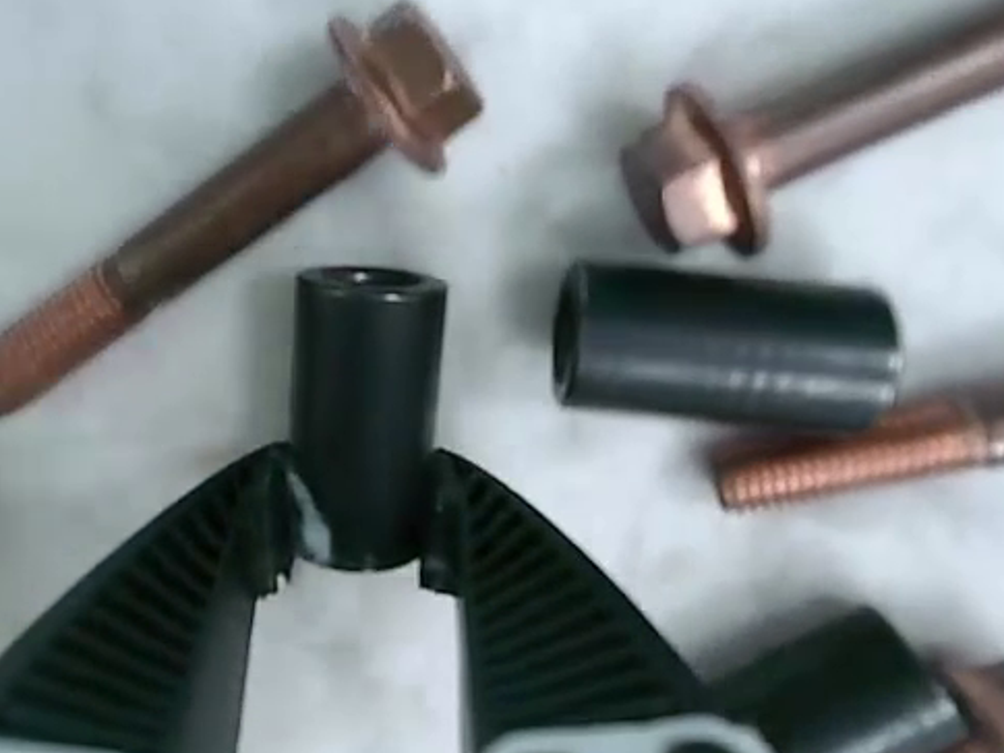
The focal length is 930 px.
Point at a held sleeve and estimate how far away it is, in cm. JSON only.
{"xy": [365, 369], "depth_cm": 9.9}
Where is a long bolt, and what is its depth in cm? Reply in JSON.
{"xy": [816, 129], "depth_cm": 9.0}
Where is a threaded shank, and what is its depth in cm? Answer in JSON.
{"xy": [858, 449], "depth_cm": 10.5}
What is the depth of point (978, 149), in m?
0.100
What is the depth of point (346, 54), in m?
0.089
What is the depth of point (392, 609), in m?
0.123
